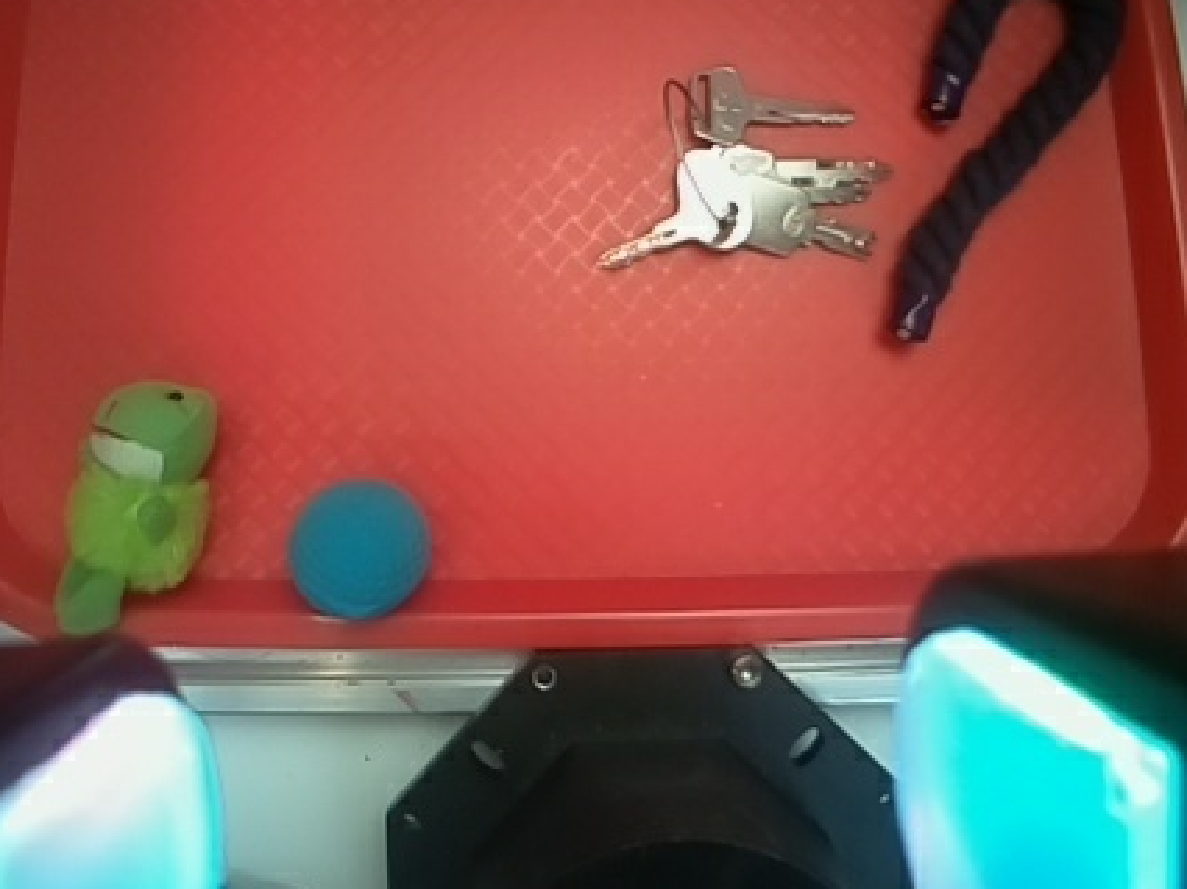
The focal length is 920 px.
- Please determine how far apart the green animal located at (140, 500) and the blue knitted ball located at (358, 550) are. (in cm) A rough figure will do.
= 6
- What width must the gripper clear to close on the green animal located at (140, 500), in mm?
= 41
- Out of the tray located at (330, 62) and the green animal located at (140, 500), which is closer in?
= green animal
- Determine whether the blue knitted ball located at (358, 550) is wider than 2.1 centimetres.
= yes
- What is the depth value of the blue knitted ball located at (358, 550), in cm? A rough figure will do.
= 27
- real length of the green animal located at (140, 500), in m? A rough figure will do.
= 0.06
